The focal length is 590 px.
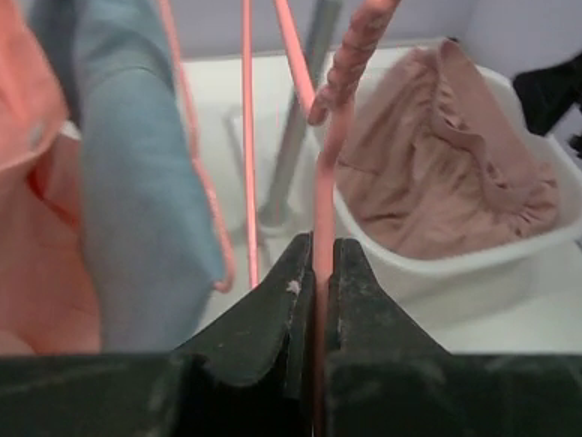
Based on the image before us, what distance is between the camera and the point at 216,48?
0.895 meters

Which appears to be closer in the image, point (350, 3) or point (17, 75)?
point (17, 75)

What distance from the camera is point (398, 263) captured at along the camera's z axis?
582mm

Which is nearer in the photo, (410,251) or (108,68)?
(108,68)

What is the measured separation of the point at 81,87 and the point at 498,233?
447mm

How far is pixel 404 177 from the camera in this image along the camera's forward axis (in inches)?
27.56

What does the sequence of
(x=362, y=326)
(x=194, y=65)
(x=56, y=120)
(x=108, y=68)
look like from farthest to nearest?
(x=194, y=65) > (x=56, y=120) > (x=108, y=68) > (x=362, y=326)

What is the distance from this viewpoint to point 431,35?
1.034 metres

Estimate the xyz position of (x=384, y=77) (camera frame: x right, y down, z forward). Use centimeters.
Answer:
(11.8, -17.8, 72.3)

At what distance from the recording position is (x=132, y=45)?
1.387ft

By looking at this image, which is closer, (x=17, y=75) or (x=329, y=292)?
(x=329, y=292)

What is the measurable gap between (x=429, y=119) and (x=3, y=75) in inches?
17.22

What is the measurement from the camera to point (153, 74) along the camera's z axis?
42.1 centimetres

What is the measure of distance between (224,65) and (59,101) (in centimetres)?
45.0

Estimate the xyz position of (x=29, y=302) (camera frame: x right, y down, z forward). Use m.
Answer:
(-0.244, 0.078, 0.581)

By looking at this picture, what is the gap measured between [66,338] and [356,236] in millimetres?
300

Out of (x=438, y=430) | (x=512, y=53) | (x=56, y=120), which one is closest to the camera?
(x=438, y=430)

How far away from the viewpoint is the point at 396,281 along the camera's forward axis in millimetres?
657

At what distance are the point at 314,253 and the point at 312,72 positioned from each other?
408 millimetres

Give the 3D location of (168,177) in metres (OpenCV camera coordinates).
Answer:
(-0.076, -0.026, 0.380)

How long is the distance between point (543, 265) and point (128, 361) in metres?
0.856

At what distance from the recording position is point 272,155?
81.2cm

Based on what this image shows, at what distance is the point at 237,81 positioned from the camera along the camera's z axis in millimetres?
876
